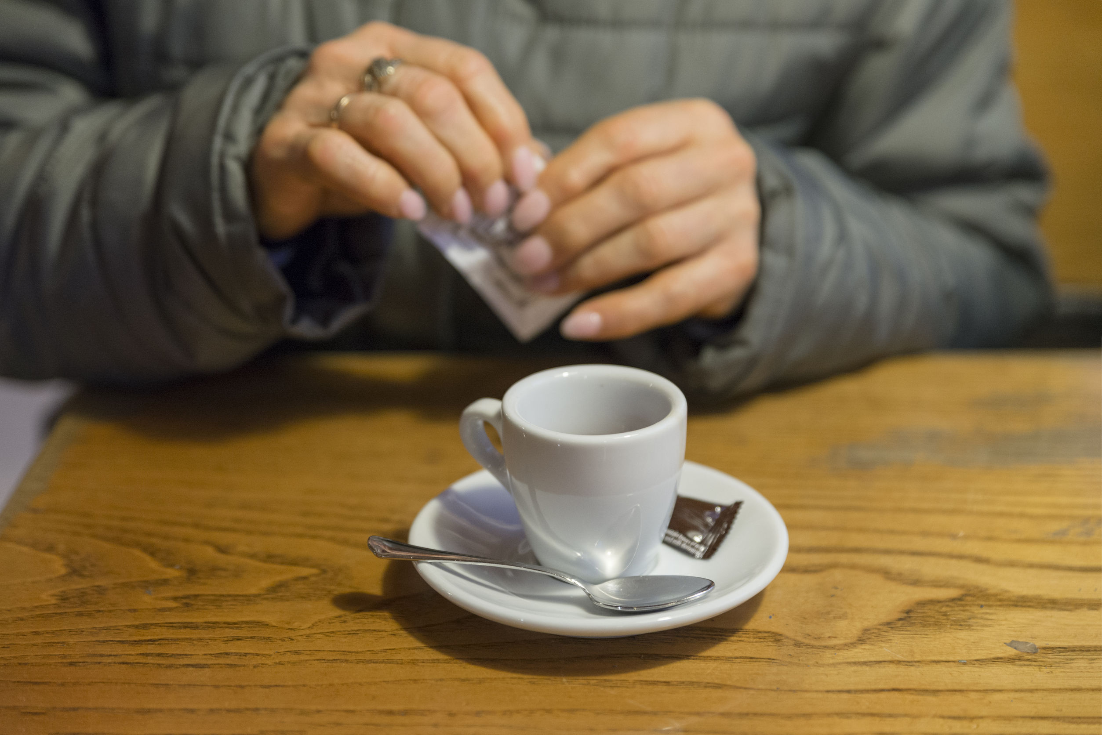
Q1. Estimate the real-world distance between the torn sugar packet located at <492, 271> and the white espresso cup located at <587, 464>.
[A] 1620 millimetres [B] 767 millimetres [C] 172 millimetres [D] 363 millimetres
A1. [C] 172 millimetres

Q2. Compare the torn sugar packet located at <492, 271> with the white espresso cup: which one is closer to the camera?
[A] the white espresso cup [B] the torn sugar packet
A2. [A] the white espresso cup

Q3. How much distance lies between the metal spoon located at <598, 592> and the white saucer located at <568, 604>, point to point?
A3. 12 millimetres

